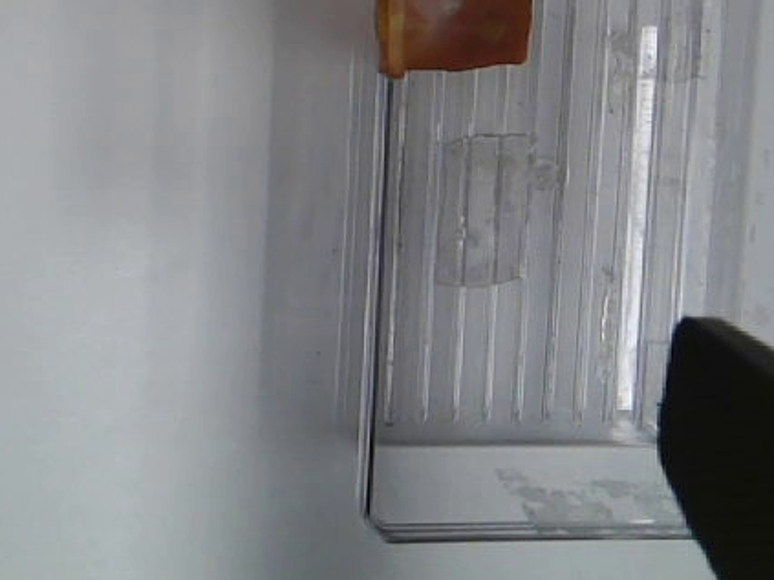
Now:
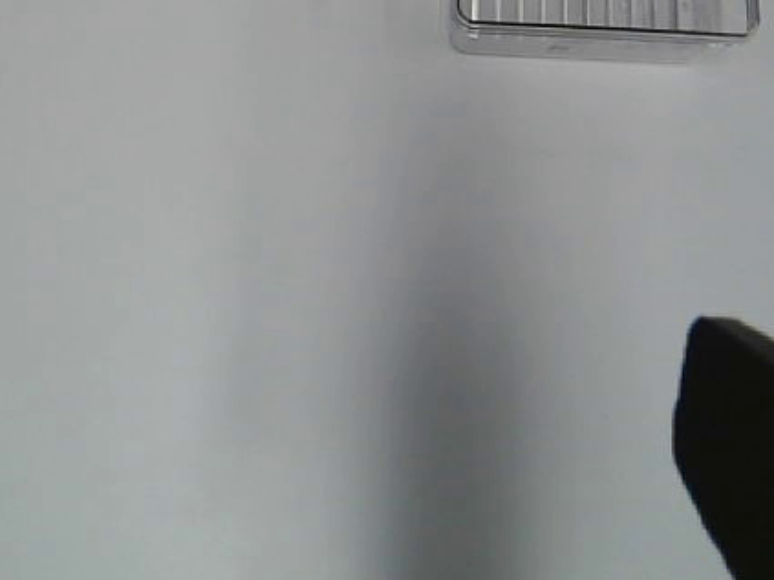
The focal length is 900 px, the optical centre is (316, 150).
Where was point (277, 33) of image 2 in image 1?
[91, 440]
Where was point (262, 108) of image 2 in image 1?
[72, 559]
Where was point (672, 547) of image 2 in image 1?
out of view
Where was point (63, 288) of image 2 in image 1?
out of view
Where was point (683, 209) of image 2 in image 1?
out of view
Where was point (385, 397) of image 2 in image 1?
out of view
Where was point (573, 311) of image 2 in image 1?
out of view
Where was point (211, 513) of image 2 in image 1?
out of view
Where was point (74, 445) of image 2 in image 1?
out of view
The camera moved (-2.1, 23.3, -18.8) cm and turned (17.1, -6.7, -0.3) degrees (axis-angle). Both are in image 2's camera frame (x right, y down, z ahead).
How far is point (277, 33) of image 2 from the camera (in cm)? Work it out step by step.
In image 1: (91, 440)
Lens distortion: small
With the camera's turn undone = (91, 440) rotated by (-17.1, 6.7, 0.3) degrees = (172, 766)
Shift in y = 766 − 33 = 733 px
Pixels from centre = 766 − 150 = 616 px
Depth = (focal length × move down − pixels from centre × move ahead) / shift = (900 × 23.3 − 616 × (-18.8)) / 733 = (20970 − (-11580.8)) / 733 = 32550.8 / 733 = 44.4 cm
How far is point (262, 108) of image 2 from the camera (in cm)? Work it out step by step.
In image 1: (72, 559)
Lens distortion: small
With the camera's turn undone = (72, 559) rotated by (-17.1, 6.7, 0.3) degrees = (140, 927)
Shift in y = 927 − 108 = 819 px
Pixels from centre = 927 − 150 = 777 px
Depth = (focal length × move down − pixels from centre × move ahead) / shift = (900 × 23.3 − 777 × (-18.8)) / 819 = (20970 − (-14607.6)) / 819 = 35577.6 / 819 = 43.4 cm
